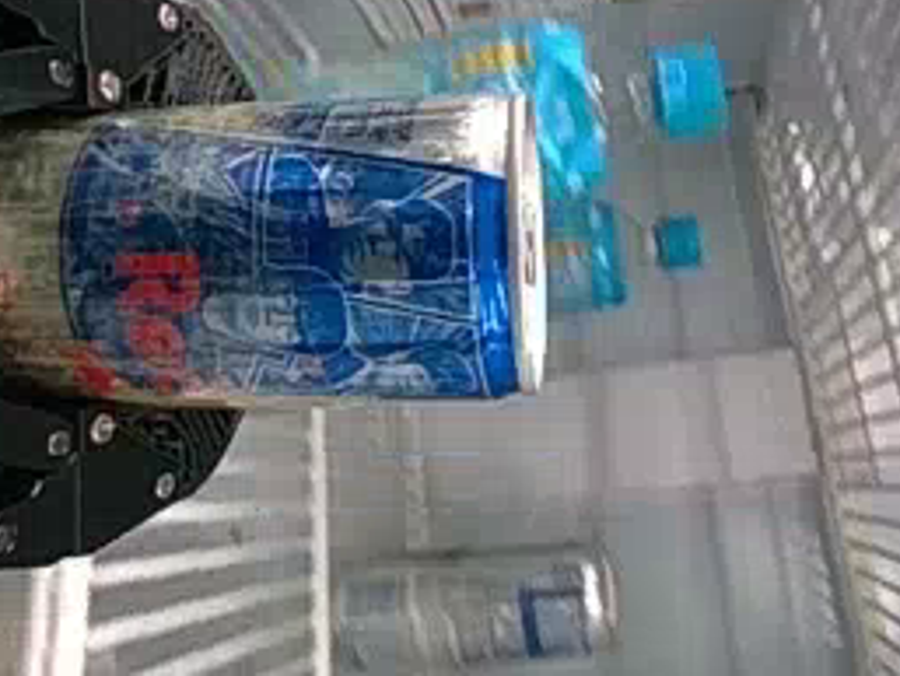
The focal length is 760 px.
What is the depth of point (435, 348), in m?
0.110
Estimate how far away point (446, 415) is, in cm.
54.9
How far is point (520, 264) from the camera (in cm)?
11.1
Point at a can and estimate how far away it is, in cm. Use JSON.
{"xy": [239, 253], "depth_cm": 11.6}
